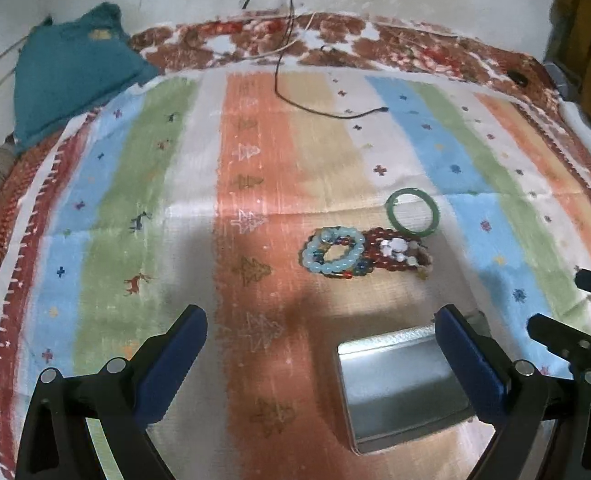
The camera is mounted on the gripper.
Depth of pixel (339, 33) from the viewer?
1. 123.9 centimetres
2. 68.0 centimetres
2
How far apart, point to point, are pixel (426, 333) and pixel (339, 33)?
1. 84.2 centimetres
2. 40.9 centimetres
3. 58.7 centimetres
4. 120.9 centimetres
1
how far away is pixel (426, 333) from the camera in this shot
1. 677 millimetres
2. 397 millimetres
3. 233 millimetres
3
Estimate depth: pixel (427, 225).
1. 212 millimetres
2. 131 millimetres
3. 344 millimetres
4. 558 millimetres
3
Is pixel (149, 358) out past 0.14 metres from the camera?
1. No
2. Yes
1
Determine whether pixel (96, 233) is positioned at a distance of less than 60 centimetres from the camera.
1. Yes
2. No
1
